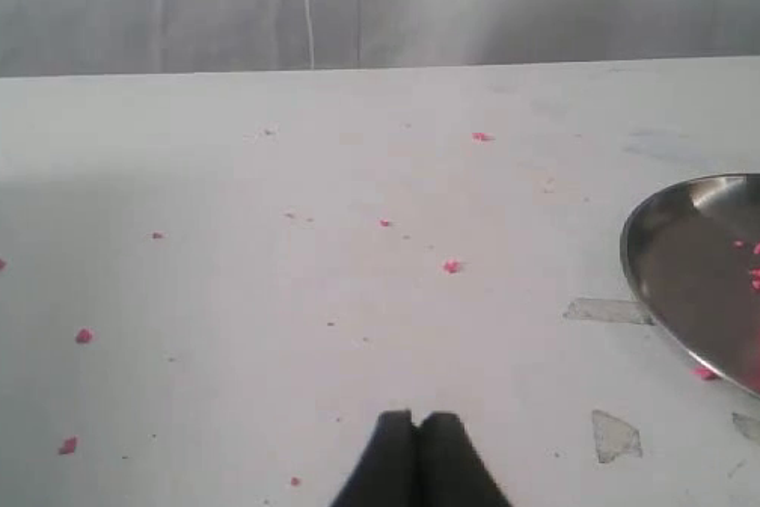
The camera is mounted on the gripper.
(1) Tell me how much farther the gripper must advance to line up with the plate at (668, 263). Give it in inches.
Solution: Close to 11.7 inches.
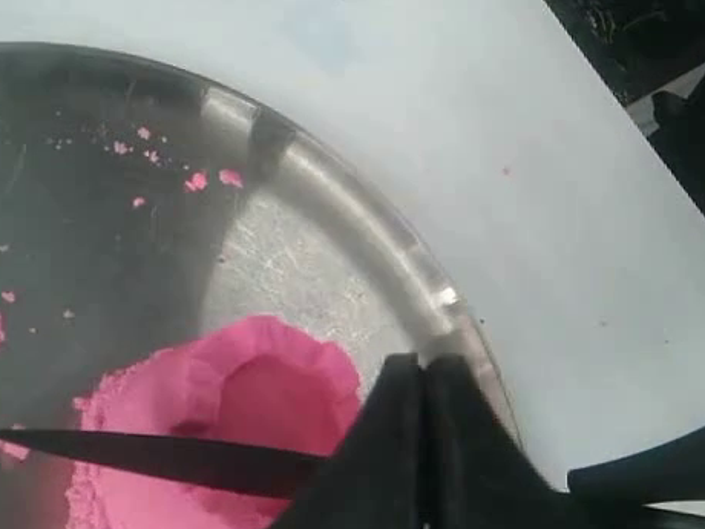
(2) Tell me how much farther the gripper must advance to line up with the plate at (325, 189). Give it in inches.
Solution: Close to 6.7 inches.
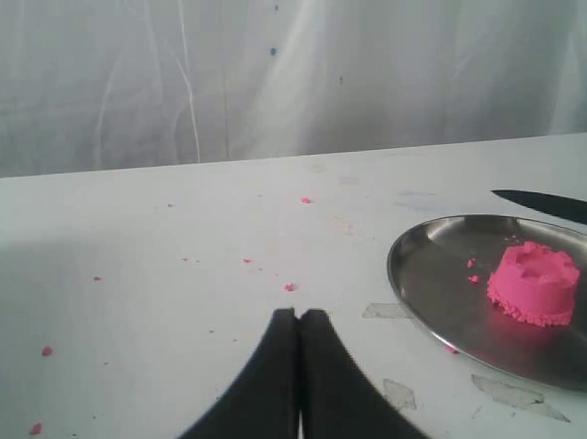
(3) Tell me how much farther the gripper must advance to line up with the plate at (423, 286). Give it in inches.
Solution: Close to 11.0 inches.
